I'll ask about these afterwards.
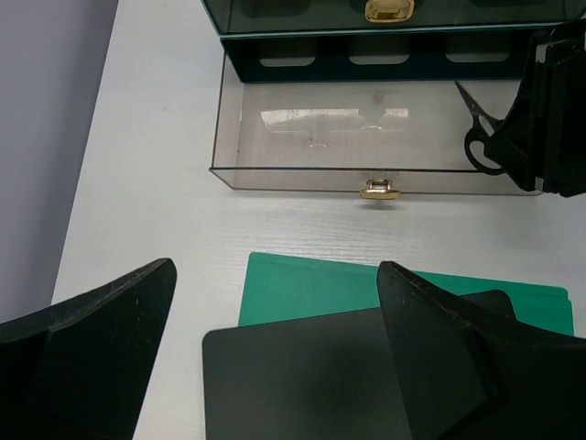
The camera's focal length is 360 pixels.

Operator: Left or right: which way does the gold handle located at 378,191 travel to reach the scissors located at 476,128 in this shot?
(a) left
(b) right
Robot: (b) right
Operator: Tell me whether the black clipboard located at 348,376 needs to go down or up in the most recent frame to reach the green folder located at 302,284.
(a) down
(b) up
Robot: (b) up
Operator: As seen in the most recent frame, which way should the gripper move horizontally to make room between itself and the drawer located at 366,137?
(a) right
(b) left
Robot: (b) left
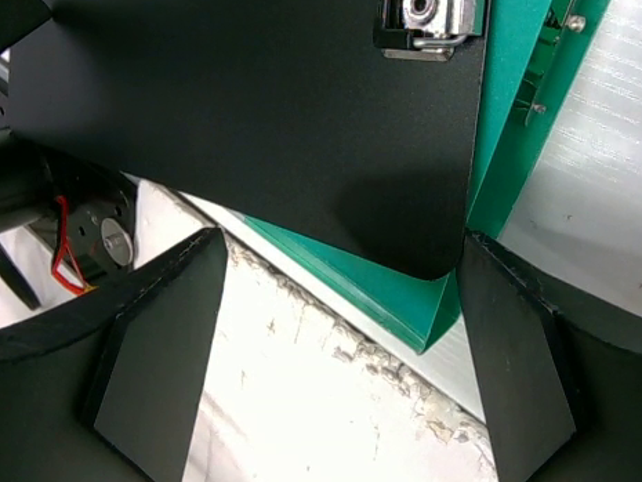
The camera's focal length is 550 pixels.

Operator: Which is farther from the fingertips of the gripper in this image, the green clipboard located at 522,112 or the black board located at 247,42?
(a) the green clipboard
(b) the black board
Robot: (b) the black board
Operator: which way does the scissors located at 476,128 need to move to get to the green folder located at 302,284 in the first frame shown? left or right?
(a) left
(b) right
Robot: (a) left
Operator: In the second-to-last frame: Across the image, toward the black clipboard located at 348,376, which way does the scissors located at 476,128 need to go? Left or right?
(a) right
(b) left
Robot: (b) left
